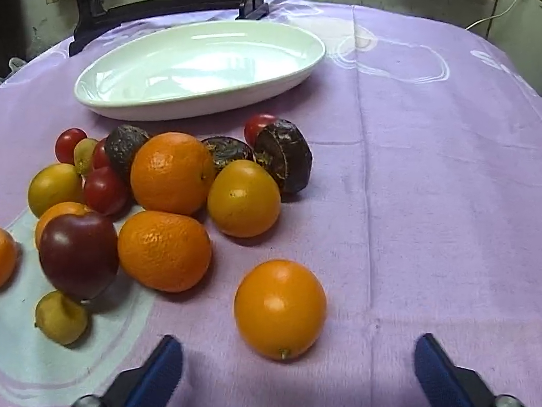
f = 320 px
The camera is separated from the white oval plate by 29.6 centimetres.
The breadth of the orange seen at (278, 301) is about 3.6 centimetres.
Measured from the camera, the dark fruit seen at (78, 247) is 11.2 centimetres away.
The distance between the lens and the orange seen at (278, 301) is 11.5 centimetres.
